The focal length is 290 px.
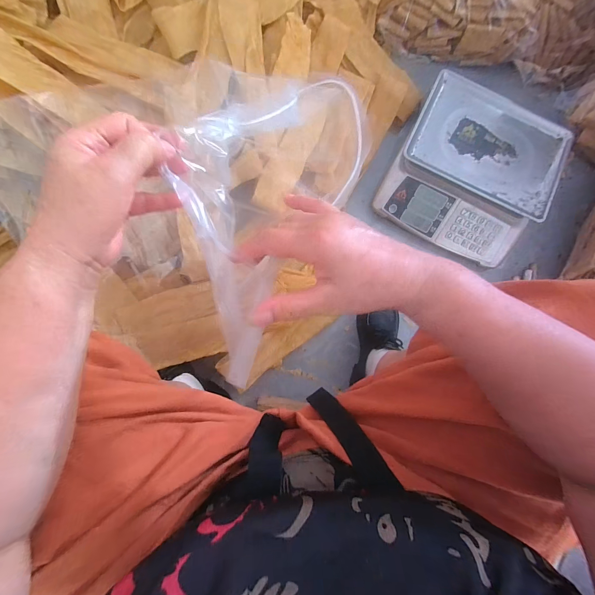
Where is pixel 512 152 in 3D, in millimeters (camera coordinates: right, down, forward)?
(492, -332, 669)

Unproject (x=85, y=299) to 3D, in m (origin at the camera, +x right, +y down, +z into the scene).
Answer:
(-0.158, 0.001, 0.219)

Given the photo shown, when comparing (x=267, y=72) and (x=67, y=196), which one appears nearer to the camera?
(x=67, y=196)

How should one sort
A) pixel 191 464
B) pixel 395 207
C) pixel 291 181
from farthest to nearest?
pixel 395 207, pixel 291 181, pixel 191 464

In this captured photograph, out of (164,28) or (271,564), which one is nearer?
(271,564)

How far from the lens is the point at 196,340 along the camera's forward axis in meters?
0.580

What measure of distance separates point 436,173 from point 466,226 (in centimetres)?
14.3

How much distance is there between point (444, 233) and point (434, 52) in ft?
1.611

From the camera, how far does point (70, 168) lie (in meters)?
0.185

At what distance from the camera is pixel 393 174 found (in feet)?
2.248

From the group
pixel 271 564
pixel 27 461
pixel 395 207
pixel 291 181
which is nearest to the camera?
pixel 271 564

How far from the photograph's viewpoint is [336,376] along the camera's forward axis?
67.2 centimetres

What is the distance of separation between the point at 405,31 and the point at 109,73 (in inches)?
27.36

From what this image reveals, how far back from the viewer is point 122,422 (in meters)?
0.281

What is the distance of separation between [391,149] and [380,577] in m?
0.839

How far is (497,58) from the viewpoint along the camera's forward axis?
2.450 feet

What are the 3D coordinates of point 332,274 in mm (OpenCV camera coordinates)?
(26, -17, 211)

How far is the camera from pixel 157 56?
557mm

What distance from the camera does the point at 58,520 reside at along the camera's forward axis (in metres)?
0.237

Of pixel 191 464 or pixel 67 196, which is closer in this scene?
pixel 67 196

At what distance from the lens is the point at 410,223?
0.703 m

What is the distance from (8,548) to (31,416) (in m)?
0.091

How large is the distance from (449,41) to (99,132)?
2.968 feet
